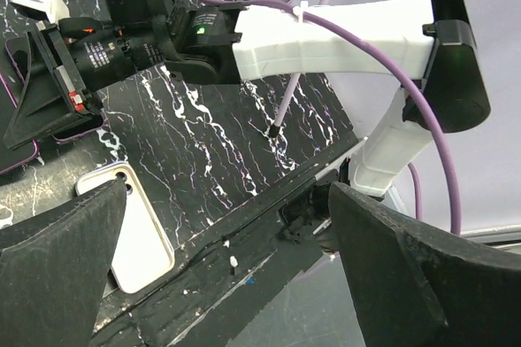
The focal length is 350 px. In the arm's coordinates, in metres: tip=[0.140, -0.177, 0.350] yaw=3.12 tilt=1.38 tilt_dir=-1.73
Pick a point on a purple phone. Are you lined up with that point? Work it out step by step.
Purple phone: at (17, 47)
Going straight down, the gripper lands at: (59, 268)
Gap right in the picture: about -0.110 m
Gap up in the picture: about 0.259 m
Picture right, in the arm's axes = (cos(yaw), sin(yaw)) = (cos(3.12), sin(3.12)) = (-1.000, 0.022)
Picture up, in the arm's axes = (-sin(yaw), cos(yaw)) = (-0.022, -1.000)
Move = gap right * picture right + gap up * picture up = -0.110 * (-1.000, 0.022) + 0.259 * (-0.022, -1.000) = (0.104, -0.261) m
Target = tip + move = (0.140, -0.177) + (0.104, -0.261) = (0.244, -0.438) m
Length of the move = sqrt(0.104^2 + (-0.261)^2) = 0.281 m
Lined up (within 0.02 m)? 0.281 >= 0.02, so no
